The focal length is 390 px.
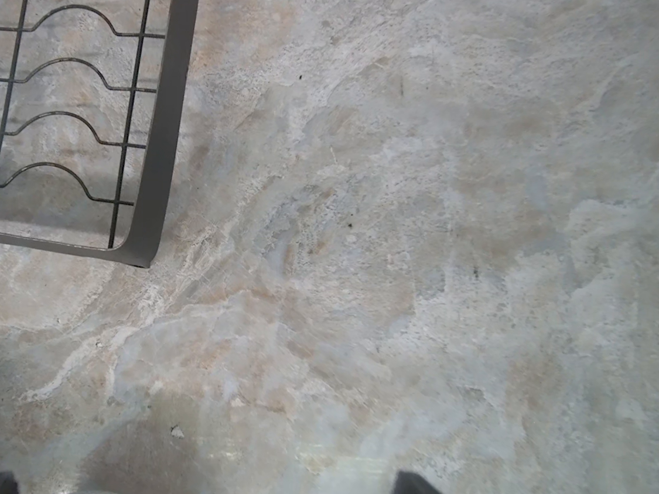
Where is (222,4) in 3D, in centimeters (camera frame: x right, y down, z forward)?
(-7.7, -16.2, 27.9)

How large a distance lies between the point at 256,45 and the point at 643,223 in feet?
0.841

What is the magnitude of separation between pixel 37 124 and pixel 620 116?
1.238 ft

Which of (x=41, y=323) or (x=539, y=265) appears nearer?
(x=41, y=323)

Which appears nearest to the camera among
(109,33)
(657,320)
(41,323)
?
(41,323)

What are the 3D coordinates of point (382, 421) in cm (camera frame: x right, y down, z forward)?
(2.9, 10.0, 25.4)

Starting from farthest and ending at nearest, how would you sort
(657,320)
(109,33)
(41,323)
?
(657,320)
(109,33)
(41,323)

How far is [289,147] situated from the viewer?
0.271 m

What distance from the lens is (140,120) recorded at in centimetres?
25.4

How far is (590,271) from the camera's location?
288mm

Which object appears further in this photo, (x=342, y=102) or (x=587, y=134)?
(x=587, y=134)

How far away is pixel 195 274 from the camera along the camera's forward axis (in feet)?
0.811

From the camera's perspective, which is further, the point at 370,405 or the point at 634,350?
the point at 634,350

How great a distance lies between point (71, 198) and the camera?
238mm

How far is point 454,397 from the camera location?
0.864ft

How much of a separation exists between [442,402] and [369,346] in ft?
0.166

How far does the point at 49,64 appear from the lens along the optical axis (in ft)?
0.774

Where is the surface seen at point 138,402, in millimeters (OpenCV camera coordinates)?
(-122, 95, 228)

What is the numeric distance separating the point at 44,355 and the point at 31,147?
140 mm

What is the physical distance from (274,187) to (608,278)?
0.201m

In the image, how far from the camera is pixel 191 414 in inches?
9.18

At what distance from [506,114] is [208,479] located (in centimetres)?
28.6

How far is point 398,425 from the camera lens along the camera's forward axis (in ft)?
0.836
